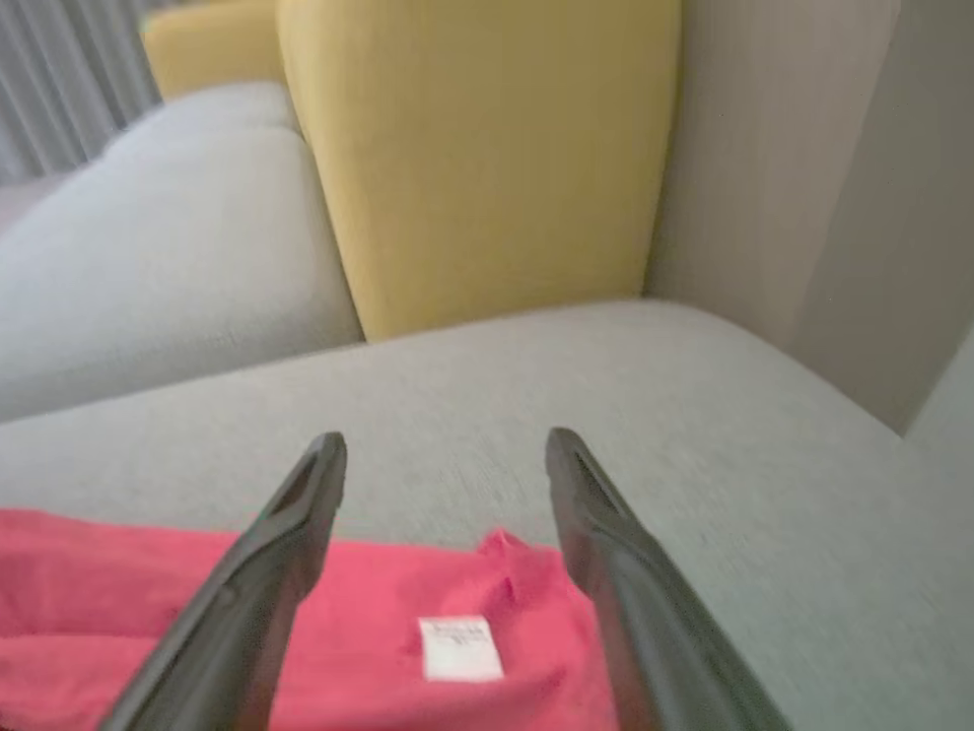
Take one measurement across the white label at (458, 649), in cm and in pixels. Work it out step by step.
Physical size: about 2.6 cm
Edges: (422, 651), (495, 647)
Size in the image = sqrt((495 - 422)^2 + (651 - 647)^2) = 73 px
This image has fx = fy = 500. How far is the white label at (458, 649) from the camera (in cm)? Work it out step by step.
Depth = focal length * physical size / size in the image = 500 * 2.6 / 73 = 17.8 cm
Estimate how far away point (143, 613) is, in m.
0.18
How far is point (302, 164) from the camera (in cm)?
101.2
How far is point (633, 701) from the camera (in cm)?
6.3
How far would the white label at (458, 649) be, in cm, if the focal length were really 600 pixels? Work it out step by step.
Depth = focal length * physical size / size in the image = 600 * 2.6 / 73 = 21.4 cm
